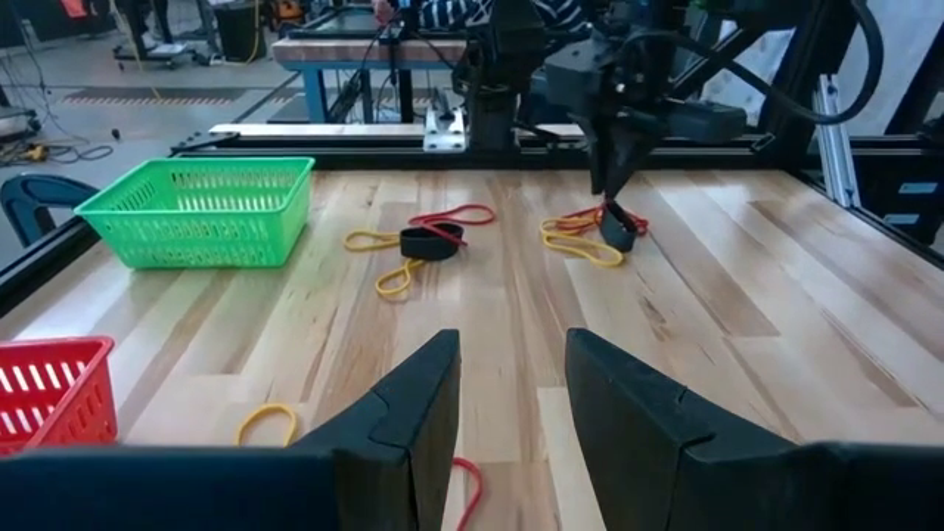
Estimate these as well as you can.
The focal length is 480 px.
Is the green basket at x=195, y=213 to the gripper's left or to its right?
left

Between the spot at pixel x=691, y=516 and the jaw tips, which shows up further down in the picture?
the spot at pixel x=691, y=516

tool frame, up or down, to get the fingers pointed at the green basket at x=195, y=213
down

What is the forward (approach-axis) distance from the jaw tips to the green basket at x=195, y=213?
0.243 metres

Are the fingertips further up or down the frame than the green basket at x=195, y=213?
down

